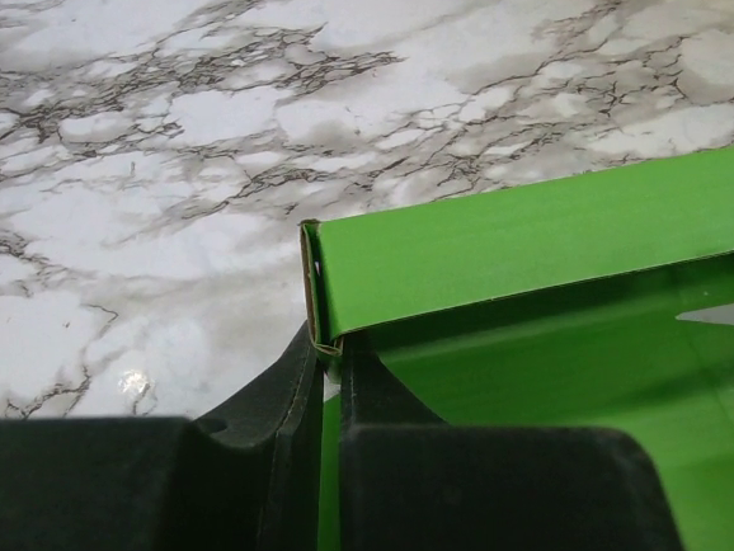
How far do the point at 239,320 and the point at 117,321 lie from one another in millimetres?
49

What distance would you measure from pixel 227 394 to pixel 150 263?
70mm

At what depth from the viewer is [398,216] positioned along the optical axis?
0.324ft

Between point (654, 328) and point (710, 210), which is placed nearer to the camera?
point (710, 210)

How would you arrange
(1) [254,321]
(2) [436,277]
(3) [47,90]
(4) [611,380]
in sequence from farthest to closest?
(3) [47,90] → (1) [254,321] → (4) [611,380] → (2) [436,277]

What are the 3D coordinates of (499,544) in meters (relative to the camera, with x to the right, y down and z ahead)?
(0.008, 0.016, 0.029)

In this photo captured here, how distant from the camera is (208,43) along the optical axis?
11.24 inches

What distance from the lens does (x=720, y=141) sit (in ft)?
0.74

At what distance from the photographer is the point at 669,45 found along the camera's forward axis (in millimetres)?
262

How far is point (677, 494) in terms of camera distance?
15.2cm

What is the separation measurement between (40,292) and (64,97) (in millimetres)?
129

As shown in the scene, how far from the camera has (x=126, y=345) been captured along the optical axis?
0.617 feet

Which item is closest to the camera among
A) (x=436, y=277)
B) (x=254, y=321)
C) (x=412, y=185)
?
(x=436, y=277)

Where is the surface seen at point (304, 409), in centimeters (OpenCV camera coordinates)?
(-1.0, 2.2, 8.2)

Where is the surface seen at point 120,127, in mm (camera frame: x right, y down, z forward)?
(-128, -76, 252)

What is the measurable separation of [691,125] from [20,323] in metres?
0.31

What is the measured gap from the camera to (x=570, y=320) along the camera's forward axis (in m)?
0.17

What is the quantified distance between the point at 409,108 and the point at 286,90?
6.6 cm

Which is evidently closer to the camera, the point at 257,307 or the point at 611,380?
the point at 611,380

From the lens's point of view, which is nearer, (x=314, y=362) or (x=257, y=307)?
(x=314, y=362)

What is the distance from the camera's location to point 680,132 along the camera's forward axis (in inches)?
9.03

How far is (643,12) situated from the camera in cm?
27.8

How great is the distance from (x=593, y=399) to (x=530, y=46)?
0.640 ft
